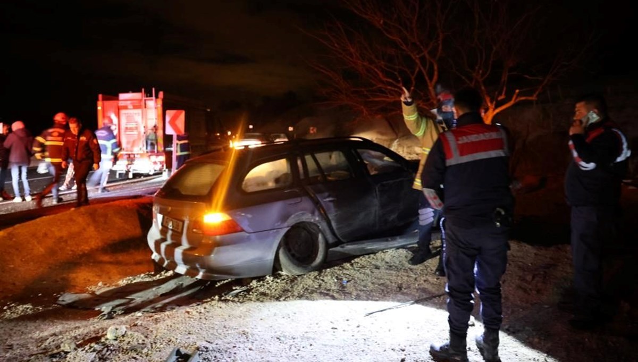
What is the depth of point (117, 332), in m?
3.742
